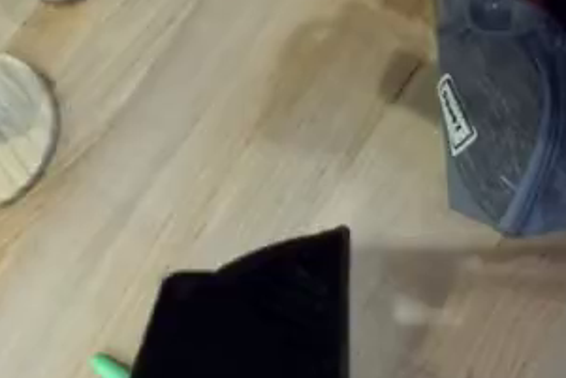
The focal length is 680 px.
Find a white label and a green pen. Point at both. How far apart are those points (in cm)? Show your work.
White label: at (459, 130), depth ~ 33.8 cm
Green pen: at (100, 362), depth ~ 37.0 cm
Offset across the image ~ 22.5 cm
Depth offset = 37.0 - 33.8 = 3.2 cm
Straight-line distance = sqrt(offset across the image**2 + depth offset**2) = sqrt(22.5**2 + 3.2**2) = 22.7 cm
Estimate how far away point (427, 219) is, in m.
0.371
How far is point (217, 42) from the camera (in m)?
0.410
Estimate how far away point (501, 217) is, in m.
0.323
